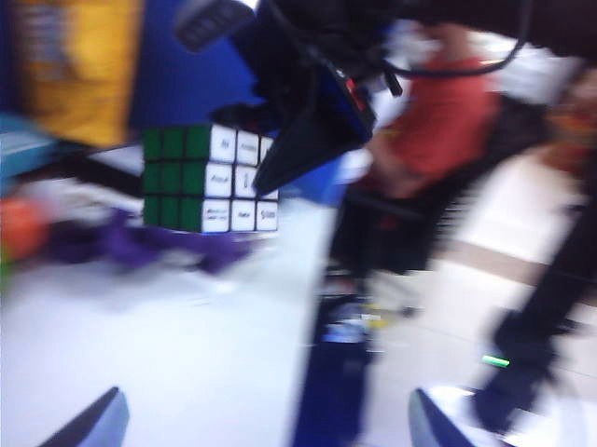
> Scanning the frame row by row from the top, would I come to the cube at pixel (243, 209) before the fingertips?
Yes.
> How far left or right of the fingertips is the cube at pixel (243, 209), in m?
Left: 0.026 metres.
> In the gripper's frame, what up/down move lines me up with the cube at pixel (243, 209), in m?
Down: 0.026 metres.
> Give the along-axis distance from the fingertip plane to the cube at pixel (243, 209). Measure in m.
0.142 metres.
